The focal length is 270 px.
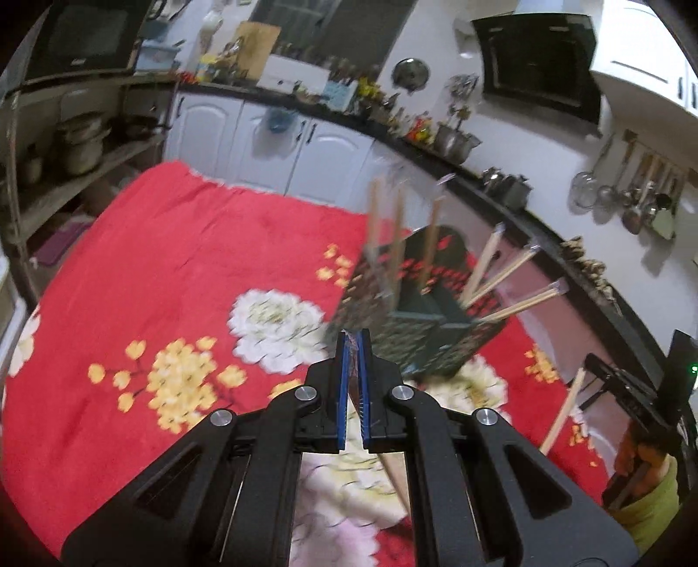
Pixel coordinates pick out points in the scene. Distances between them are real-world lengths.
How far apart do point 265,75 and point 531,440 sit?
228.5 centimetres

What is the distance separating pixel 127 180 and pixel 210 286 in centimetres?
114.1

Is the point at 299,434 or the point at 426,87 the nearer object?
the point at 299,434

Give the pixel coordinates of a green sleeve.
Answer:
[652, 497]

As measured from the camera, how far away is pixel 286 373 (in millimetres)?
237

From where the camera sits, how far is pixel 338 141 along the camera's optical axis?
1464 millimetres

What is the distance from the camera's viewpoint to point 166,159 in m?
1.244

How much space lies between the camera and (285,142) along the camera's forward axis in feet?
4.599

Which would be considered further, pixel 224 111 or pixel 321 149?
pixel 321 149

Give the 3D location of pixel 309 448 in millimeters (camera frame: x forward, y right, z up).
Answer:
(64, -11, -48)

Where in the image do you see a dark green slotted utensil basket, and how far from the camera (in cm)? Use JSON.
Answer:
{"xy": [419, 332], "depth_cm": 22.4}

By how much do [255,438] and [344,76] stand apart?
7.306 feet

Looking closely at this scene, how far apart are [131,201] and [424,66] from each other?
87.60 inches

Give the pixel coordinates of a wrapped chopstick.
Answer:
(392, 476)

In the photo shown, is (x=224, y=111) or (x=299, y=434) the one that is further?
(x=224, y=111)

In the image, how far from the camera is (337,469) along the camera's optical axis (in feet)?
0.585

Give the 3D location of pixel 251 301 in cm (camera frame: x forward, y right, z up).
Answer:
(28.4, -10.8, -2.6)

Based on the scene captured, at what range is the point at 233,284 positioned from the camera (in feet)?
0.956

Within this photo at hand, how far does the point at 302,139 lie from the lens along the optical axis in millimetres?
1410

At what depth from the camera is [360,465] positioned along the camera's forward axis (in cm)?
18.8
